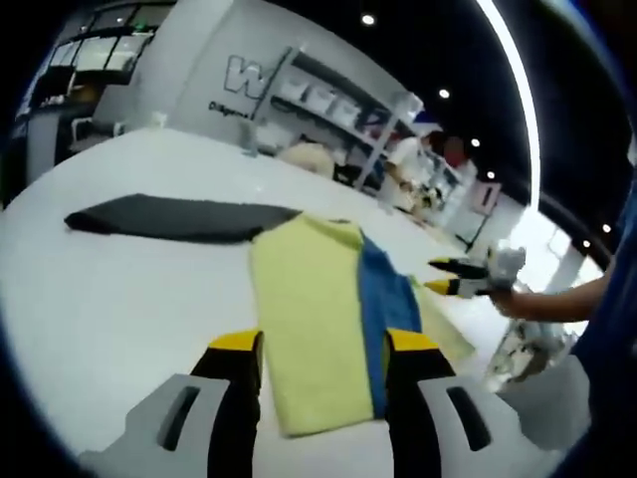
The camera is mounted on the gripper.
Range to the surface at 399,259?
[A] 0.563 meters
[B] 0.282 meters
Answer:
A
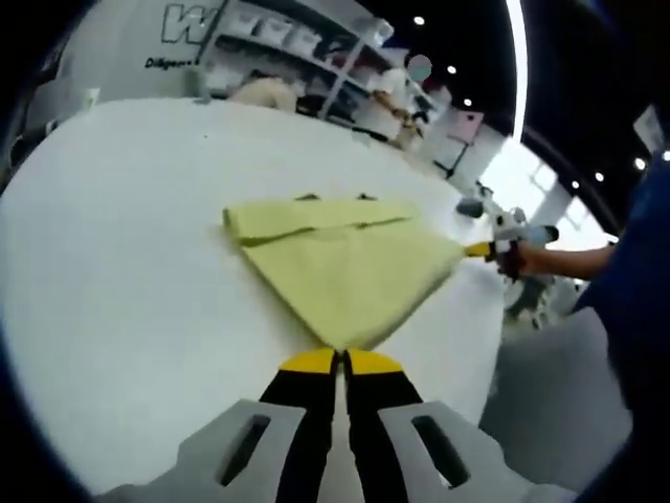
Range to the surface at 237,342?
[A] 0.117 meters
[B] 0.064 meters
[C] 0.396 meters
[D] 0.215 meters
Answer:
A
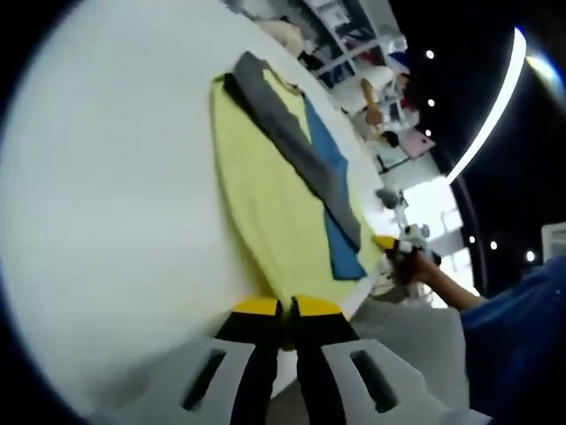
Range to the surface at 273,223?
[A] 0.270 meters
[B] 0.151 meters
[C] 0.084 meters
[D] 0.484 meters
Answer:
B
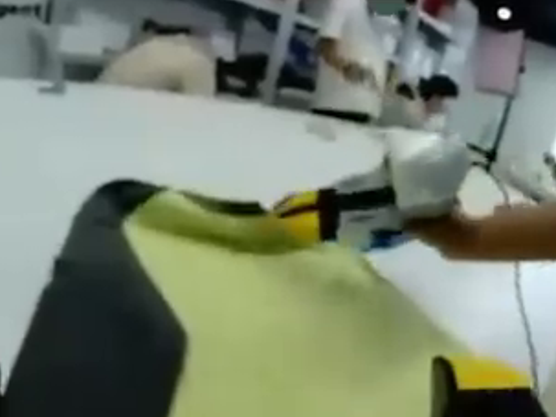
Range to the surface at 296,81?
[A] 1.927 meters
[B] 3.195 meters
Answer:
B
